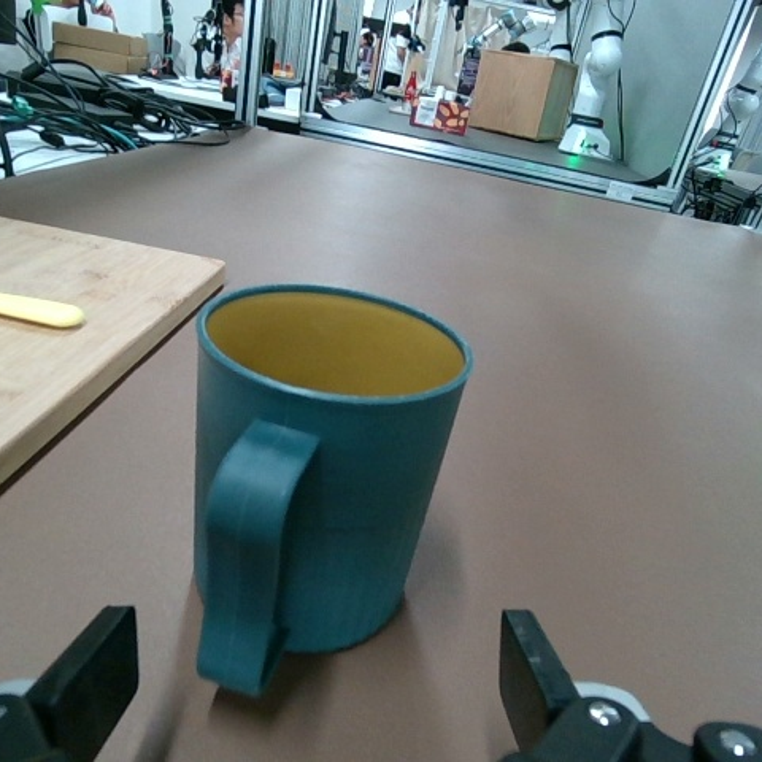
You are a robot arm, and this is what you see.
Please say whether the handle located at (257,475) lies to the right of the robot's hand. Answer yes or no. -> no
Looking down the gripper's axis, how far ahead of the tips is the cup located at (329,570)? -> 8 mm
